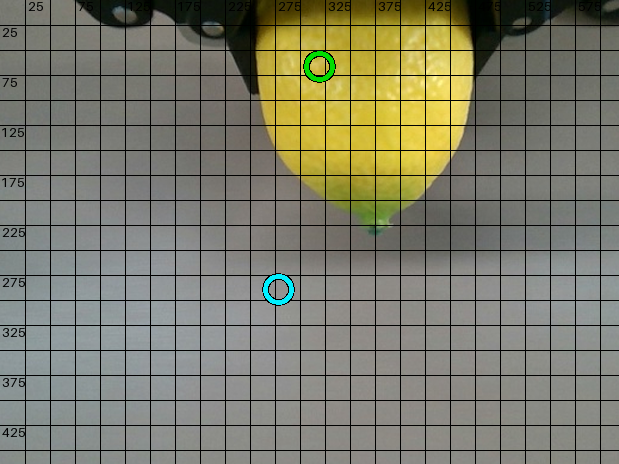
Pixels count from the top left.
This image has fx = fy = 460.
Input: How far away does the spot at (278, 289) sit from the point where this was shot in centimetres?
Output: 22
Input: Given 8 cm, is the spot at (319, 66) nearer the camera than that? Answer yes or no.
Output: No
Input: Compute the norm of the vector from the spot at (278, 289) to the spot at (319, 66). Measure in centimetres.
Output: 13
